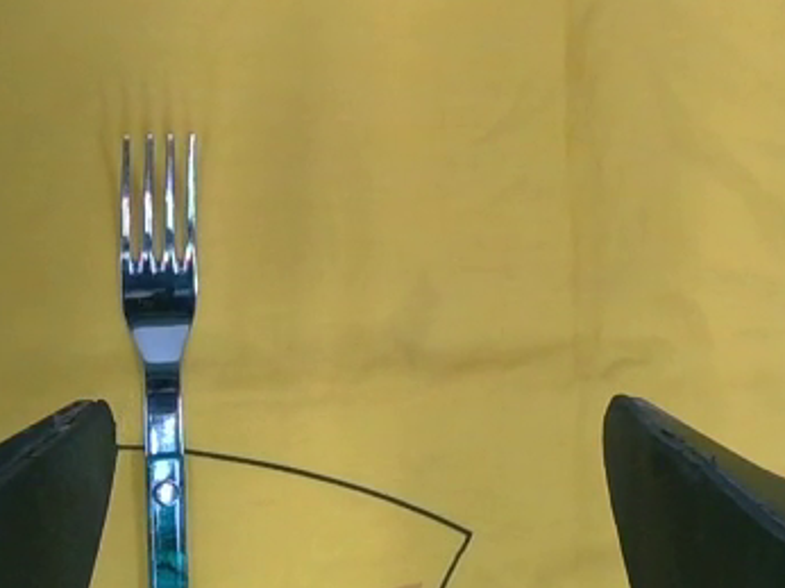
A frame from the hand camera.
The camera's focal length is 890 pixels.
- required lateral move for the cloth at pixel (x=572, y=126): right
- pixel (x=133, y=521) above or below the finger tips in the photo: below
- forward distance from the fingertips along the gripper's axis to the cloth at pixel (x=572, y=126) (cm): 17.2
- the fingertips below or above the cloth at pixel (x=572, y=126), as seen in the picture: below
